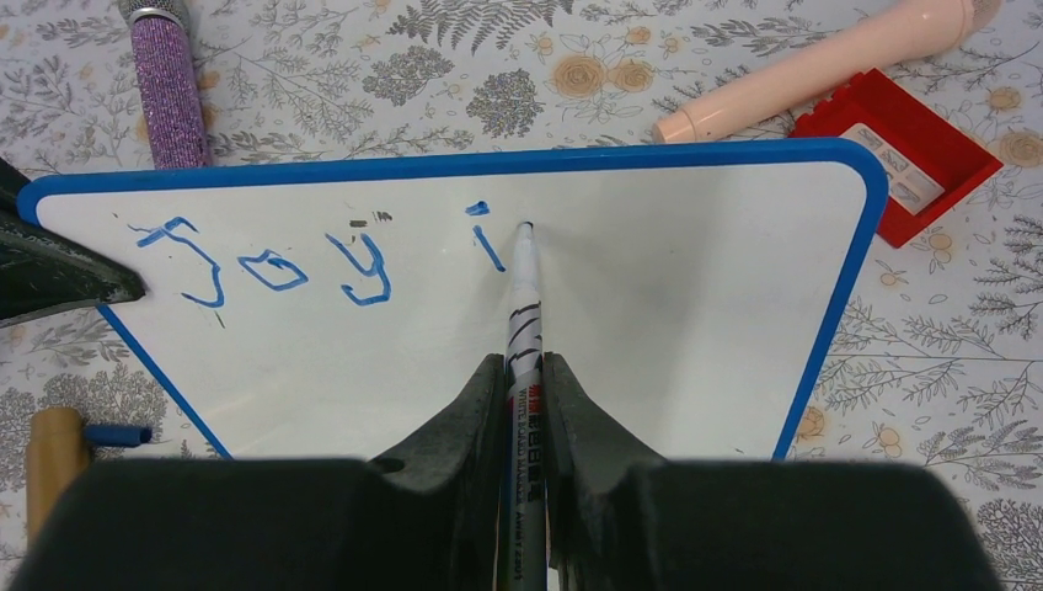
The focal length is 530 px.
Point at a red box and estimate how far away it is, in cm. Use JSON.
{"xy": [871, 101], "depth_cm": 35.1}
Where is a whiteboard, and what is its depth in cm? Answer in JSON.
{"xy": [704, 239], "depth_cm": 17.8}
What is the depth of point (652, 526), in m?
0.033
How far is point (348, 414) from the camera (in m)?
0.258
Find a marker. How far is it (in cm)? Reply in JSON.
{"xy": [523, 517], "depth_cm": 10.5}
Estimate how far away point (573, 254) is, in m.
0.185
